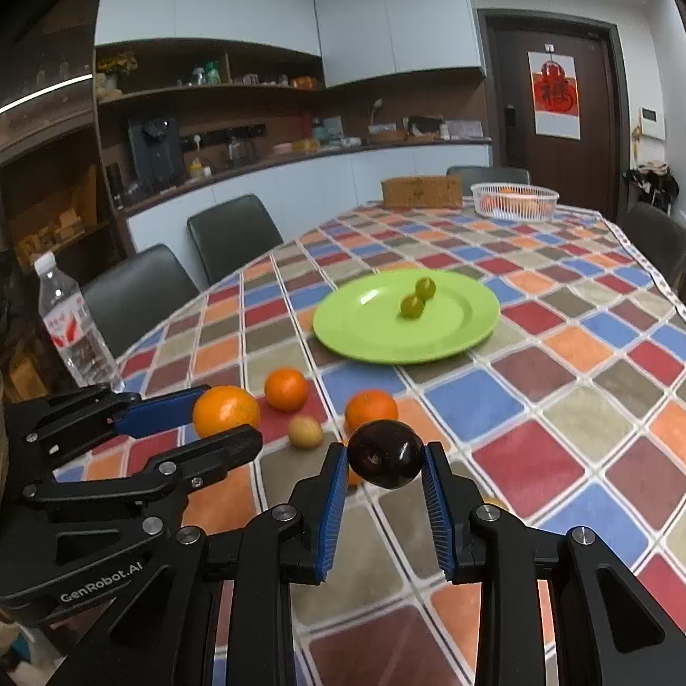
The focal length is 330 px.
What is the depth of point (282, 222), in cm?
137.6
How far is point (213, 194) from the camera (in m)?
1.002
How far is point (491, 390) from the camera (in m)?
0.276
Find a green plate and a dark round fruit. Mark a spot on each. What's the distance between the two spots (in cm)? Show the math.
Green plate: at (358, 322), depth: about 38.4 cm
Dark round fruit: at (384, 451), depth: about 10.9 cm
Gap in the image plane: about 8.5 cm
Depth gap = 38.4 - 10.9 = 27.5 cm
Straight-line distance = sqrt(gap in the image plane^2 + depth gap^2) = sqrt(8.5^2 + 27.5^2) = 28.8 cm
